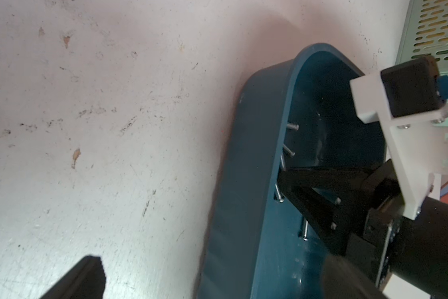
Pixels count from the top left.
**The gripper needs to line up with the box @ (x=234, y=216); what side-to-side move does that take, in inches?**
right by 0.7 in

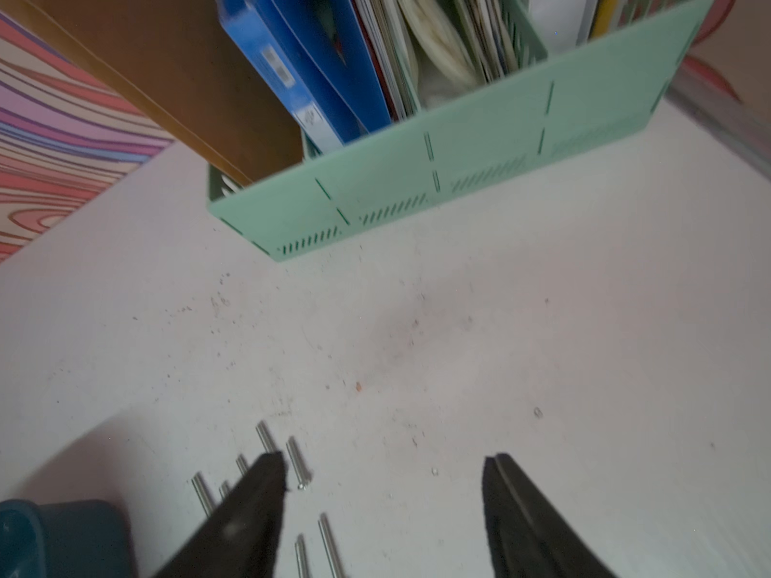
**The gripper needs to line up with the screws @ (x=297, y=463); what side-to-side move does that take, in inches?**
left by 2.9 in

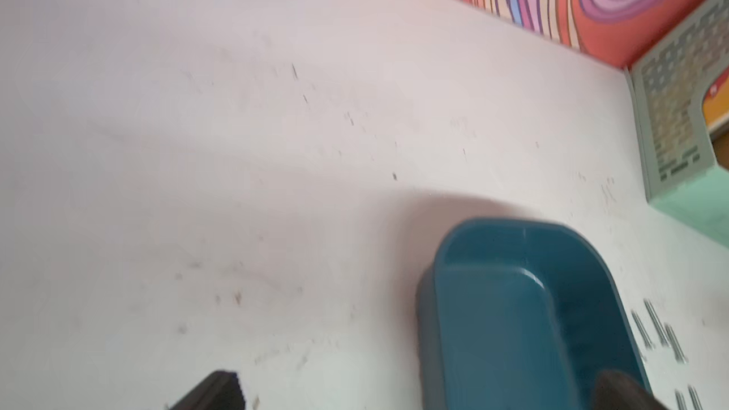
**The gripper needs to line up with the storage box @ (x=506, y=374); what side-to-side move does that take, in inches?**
right by 2.9 in

